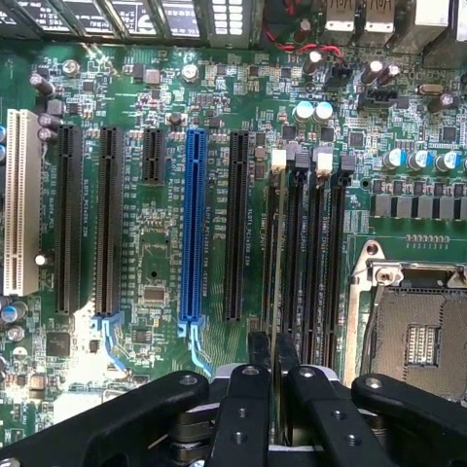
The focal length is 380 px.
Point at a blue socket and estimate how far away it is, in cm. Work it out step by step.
Position in the image: (191, 228)
Edge pixels: (190, 321), (197, 129)
Span in the image = √((197 - 190)² + (321 - 129)²) = 192 px
Real span ≈ 9.0 cm
Distance = focal length · real span / span in the image = 380 · 9.0 / 192 = 17.8 cm
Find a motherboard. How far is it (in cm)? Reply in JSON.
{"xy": [161, 282], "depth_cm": 18.8}
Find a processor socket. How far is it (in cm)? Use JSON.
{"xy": [423, 337], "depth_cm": 18.9}
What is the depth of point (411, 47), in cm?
17.8
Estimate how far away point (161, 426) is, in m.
0.094
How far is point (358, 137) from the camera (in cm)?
18.6
